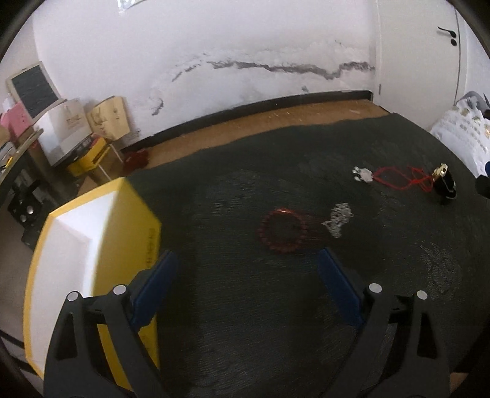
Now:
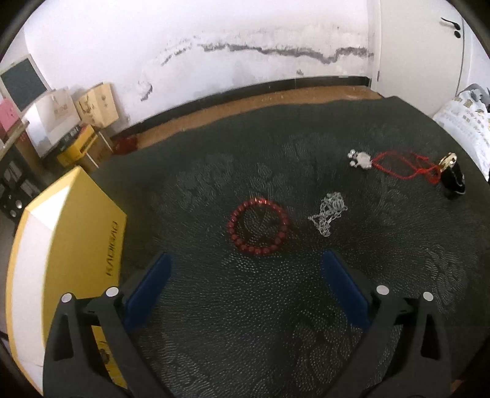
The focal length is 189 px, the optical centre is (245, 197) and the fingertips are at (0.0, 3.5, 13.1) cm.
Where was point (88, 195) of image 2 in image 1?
[130, 202]
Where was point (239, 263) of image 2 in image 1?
[267, 261]
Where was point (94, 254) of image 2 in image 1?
[134, 257]
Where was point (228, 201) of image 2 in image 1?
[255, 211]
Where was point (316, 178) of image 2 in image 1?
[327, 191]
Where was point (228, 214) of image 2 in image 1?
[256, 221]
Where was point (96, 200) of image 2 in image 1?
[137, 207]
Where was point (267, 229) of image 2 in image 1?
[290, 233]
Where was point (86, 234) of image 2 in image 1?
[129, 238]
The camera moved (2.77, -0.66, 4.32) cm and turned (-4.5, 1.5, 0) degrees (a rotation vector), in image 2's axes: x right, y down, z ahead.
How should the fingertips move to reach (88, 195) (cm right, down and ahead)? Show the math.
Same point in image 1: (130, 202)
Lens distortion: too large to triangulate
Depth by eye ≈ 16.5 cm
Right of the camera ≈ -18.7 cm
Down from the camera ≈ -0.3 cm
From the fingertips = (right, down, depth) − fingertips = (-18.7, -0.3, 16.5) − (0.0, 3.5, 13.1) = (-18.7, -3.8, 3.4) cm
Would the fingertips close on that exact spot? no
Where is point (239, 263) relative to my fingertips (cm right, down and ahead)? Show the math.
Same point in image 1: (267, 261)
Lens distortion: too large to triangulate
Depth by eye ≈ 17.9 cm
Right of the camera ≈ -0.7 cm
Down from the camera ≈ 6.5 cm
From the fingertips = (right, down, depth) − fingertips = (-0.7, 6.5, 17.9) − (0.0, 3.5, 13.1) = (-0.7, 3.0, 4.8) cm
Would the fingertips close on that exact spot? no
